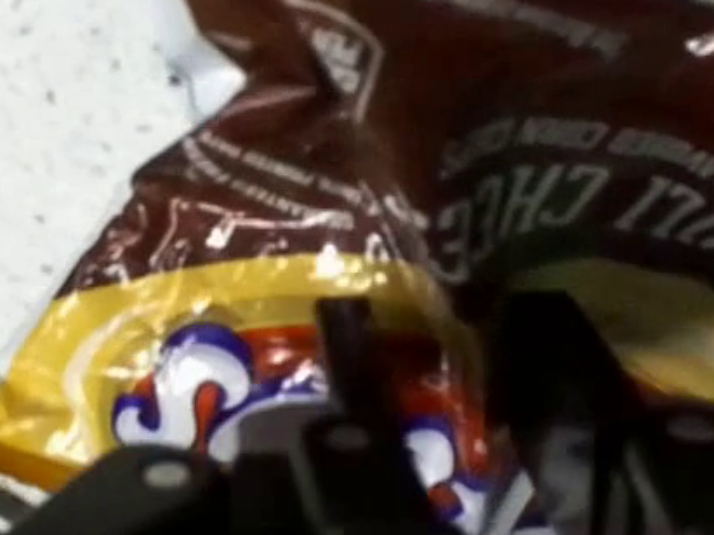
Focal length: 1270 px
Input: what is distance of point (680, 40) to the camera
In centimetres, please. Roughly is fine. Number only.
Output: 14
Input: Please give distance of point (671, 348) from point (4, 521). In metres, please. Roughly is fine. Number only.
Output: 0.15
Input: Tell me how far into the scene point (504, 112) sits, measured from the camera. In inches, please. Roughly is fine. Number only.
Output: 6
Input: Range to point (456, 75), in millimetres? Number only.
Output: 140
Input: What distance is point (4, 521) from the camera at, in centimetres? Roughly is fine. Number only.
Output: 25
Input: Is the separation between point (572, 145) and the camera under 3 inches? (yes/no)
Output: no
